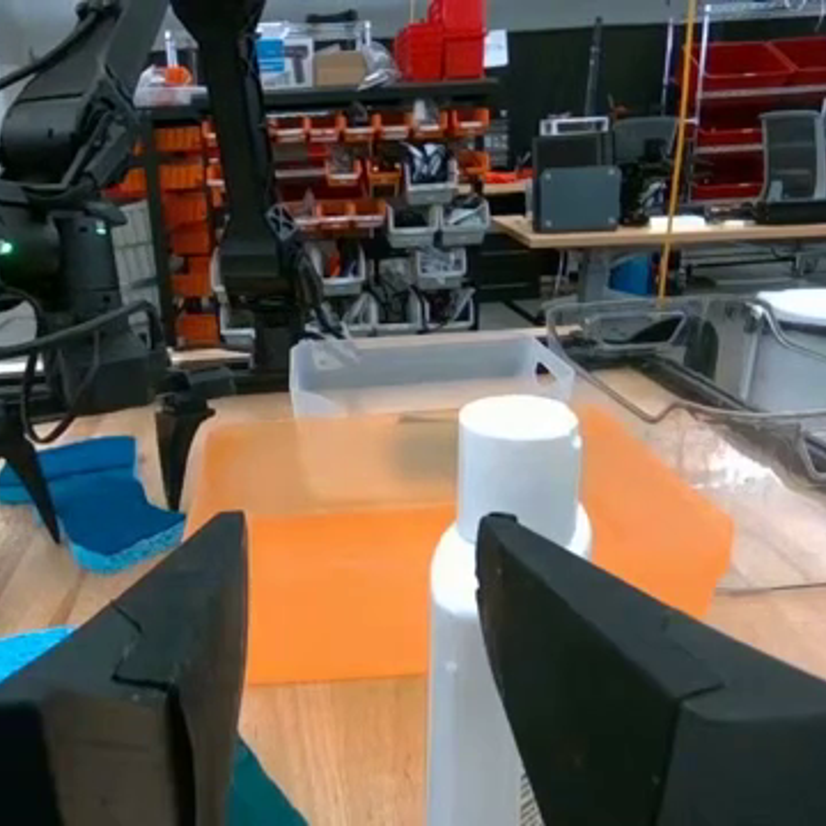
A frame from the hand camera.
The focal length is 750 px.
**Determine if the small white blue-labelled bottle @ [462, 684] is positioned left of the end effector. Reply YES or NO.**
NO

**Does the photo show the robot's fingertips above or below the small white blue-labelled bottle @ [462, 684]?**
above

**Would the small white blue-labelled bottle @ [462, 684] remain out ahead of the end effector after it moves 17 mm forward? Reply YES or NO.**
YES

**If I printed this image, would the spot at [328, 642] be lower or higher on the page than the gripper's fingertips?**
lower

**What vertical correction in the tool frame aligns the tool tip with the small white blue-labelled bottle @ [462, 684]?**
down: 54 mm

